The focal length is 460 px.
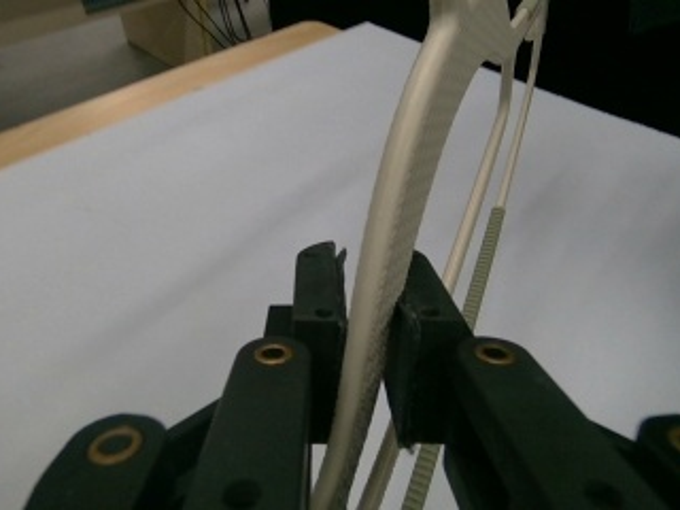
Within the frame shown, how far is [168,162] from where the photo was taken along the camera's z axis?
38.8 centimetres

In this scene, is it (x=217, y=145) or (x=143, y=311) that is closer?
(x=143, y=311)

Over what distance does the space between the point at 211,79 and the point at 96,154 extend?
0.19 metres

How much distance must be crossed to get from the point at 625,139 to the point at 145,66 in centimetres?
178.0

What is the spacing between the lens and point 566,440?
0.06m

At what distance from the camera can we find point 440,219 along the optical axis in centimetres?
35.9

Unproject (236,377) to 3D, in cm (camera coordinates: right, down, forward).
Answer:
(-1.5, 1.8, 6.6)

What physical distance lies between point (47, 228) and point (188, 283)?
0.404 feet

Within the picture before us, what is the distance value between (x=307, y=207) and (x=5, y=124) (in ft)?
5.14

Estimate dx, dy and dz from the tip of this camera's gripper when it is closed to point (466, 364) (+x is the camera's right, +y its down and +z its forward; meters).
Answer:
(0.016, 0.009, -0.044)

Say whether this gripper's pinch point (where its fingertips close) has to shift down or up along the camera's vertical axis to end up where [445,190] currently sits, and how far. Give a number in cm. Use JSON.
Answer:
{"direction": "up", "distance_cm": 6.1}

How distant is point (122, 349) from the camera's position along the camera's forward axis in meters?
0.26

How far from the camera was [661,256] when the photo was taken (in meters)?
0.34

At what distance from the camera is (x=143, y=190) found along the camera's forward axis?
36.1 cm

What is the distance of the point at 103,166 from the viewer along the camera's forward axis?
0.38 metres

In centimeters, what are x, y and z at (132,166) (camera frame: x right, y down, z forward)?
(-17.6, -7.5, 38.0)

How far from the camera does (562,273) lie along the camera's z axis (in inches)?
12.92

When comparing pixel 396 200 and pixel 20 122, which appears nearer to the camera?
pixel 396 200

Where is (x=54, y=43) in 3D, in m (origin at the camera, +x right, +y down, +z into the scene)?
(-1.207, -0.893, 1.858)

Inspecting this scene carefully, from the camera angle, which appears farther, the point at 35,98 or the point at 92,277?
the point at 35,98

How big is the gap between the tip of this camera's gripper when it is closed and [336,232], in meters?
0.23

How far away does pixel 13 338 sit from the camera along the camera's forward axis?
261 mm

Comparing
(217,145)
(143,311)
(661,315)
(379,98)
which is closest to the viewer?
(143,311)

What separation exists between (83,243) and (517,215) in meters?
0.33

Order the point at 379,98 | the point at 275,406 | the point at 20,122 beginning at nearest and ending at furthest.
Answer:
the point at 275,406
the point at 379,98
the point at 20,122

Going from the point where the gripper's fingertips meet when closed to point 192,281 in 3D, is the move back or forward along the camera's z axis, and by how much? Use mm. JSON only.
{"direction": "forward", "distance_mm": 187}

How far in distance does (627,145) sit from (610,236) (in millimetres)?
141
